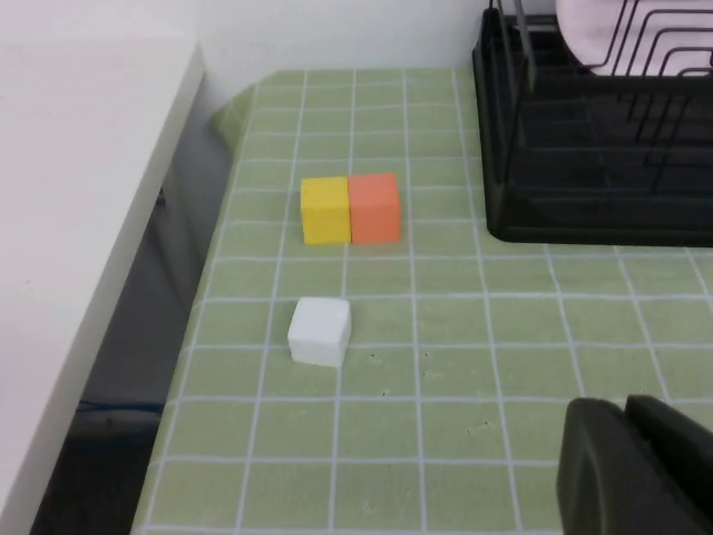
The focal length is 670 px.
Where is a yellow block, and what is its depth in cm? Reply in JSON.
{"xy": [324, 210], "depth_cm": 49.1}
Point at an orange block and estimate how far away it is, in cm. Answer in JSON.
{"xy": [374, 207], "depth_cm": 49.0}
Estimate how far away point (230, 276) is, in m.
0.50
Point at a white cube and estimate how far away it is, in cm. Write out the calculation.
Pixel: (320, 331)
Edge pixels: (314, 365), (324, 297)
Span in pixels = √((324 - 314)² + (365 - 297)²) = 69 px
Real span ≈ 4.4 cm
Distance = focal length · real span / span in pixels = 670 · 4.4 / 69 = 42.7 cm
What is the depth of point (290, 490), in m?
0.38
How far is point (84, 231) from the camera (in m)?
0.53
